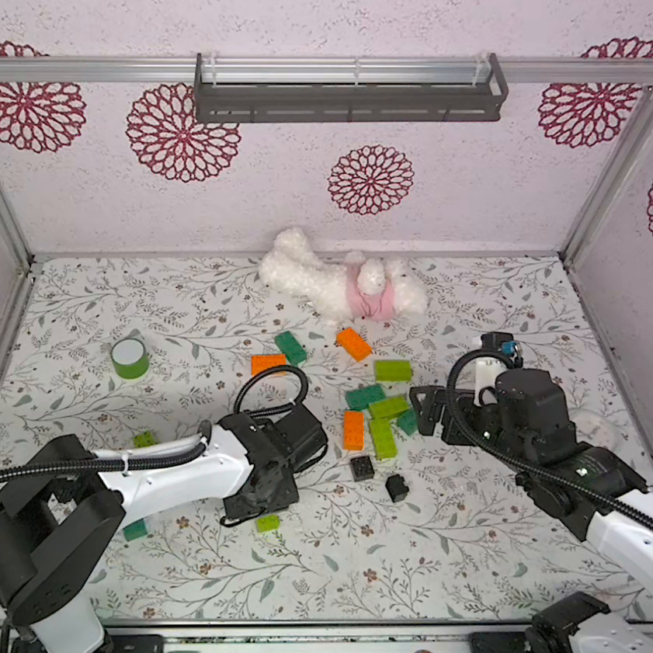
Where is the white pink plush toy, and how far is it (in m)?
(353, 287), 1.047 m
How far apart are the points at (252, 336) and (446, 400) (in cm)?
46.3
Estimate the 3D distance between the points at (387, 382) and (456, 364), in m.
0.38
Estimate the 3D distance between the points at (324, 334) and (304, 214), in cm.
26.9
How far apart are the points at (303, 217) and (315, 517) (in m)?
0.61
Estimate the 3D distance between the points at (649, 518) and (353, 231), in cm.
82.8
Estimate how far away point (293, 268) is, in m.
1.06
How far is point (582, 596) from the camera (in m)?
0.69
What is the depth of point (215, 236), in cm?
124.8
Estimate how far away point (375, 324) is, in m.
1.12
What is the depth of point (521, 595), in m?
0.81
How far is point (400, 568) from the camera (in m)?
0.84
